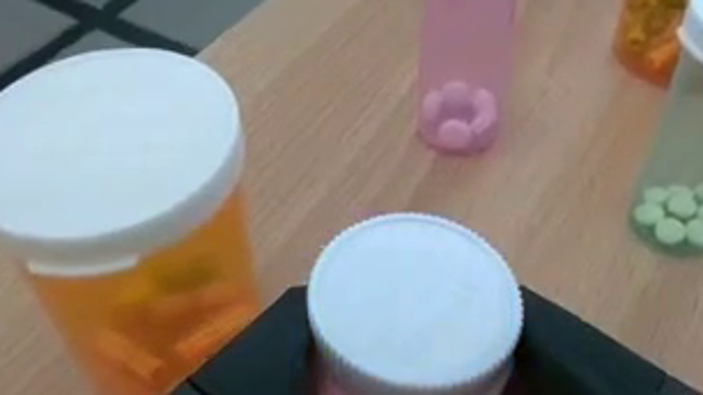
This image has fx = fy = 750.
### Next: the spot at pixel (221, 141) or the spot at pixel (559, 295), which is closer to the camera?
The spot at pixel (221, 141)

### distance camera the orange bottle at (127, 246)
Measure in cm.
10.8 cm

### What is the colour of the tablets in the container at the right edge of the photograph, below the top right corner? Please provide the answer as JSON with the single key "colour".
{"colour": "light green"}

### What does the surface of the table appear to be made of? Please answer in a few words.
Wood or wood-effect laminate

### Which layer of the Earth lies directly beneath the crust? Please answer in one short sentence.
The mantle lies directly beneath the Earth's crust.

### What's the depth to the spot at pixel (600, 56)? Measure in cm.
23.4 cm

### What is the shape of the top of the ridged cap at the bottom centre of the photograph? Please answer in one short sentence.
The top of the cap is circular.

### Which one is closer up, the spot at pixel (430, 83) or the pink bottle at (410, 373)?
The pink bottle at (410, 373)

